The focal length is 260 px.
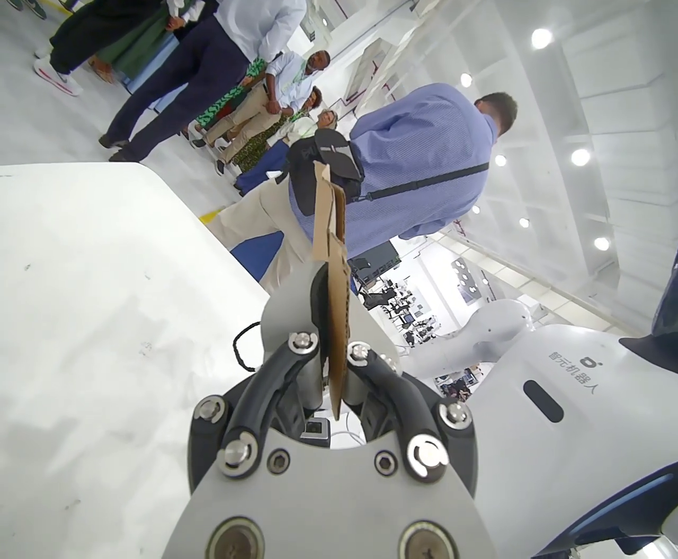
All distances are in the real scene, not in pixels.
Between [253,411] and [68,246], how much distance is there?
44.3cm

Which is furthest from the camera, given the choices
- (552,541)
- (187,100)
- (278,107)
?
(278,107)

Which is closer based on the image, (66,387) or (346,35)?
(66,387)

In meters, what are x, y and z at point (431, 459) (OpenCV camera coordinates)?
(0.024, 0.040, 0.057)

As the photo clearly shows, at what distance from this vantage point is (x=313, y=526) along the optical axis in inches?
1.90

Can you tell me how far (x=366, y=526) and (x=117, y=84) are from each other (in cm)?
344.1

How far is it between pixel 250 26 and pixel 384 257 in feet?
14.960

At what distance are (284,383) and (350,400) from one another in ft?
0.091

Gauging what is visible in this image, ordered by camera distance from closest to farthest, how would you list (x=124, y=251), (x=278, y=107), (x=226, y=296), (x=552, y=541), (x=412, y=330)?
(x=552, y=541)
(x=124, y=251)
(x=226, y=296)
(x=278, y=107)
(x=412, y=330)

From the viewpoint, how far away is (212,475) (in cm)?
5.6

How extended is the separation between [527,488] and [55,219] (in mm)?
744

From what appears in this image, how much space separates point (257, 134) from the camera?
3.106 meters

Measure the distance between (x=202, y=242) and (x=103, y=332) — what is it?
352 millimetres

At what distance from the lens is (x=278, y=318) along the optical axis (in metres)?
0.102

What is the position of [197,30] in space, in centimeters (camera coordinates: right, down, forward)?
(-74.6, -144.0, 131.0)

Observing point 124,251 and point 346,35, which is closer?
point 124,251

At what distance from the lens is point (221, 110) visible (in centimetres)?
281.4

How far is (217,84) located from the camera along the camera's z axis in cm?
144.7

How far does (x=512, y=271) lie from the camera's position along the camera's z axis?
6.132 meters

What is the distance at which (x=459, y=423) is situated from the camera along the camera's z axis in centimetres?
6.8

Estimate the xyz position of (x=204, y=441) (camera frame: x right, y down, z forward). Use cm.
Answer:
(-3.3, 4.1, 6.5)

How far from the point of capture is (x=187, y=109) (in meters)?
1.495

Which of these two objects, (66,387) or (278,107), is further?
(278,107)
